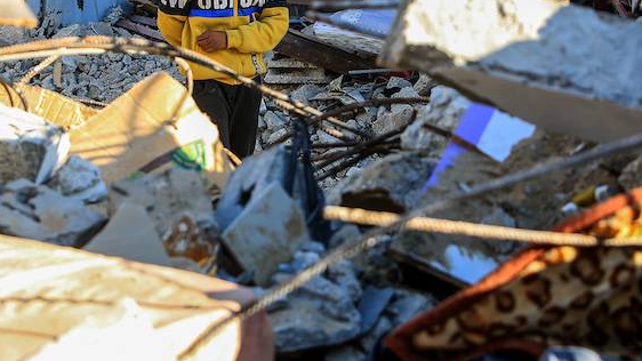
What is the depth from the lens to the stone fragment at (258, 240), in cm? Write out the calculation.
Opposite edges: (235, 264), (297, 201)
Real size across the line of sight ≈ 22.0 cm
Size in pixels = √((297 - 235)² + (264 - 201)²) = 88 px
Focal length ≈ 1420 px
Distance = focal length · real size / size in pixels = 1420 · 22.0 / 88 = 355.0 cm
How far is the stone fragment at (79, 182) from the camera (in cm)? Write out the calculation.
Opposite edges: (55, 169), (107, 195)
Real size across the line of sight ≈ 17.2 cm
Size in pixels = √((107 - 55)² + (195 - 169)²) = 58 px
Distance = focal length · real size / size in pixels = 1420 · 17.2 / 58 = 421.1 cm
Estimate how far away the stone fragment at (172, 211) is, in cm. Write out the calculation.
Opposite edges: (127, 179), (212, 270)
Real size across the line of sight ≈ 34.7 cm
Size in pixels = √((212 - 127)² + (270 - 179)²) = 125 px
Distance = focal length · real size / size in pixels = 1420 · 34.7 / 125 = 394.2 cm
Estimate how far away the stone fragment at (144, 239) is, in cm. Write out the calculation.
Opposite edges: (88, 241), (193, 263)
Real size across the line of sight ≈ 27.5 cm
Size in pixels = √((193 - 88)² + (263 - 241)²) = 107 px
Distance = focal length · real size / size in pixels = 1420 · 27.5 / 107 = 365.0 cm
